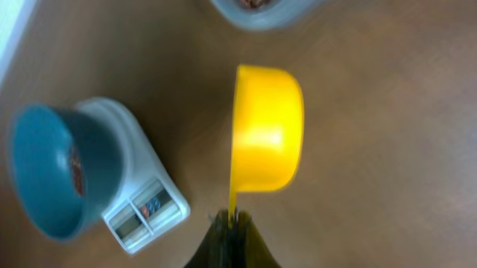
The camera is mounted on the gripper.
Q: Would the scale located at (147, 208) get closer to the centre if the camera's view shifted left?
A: yes
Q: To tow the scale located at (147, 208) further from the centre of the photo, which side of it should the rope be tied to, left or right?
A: left
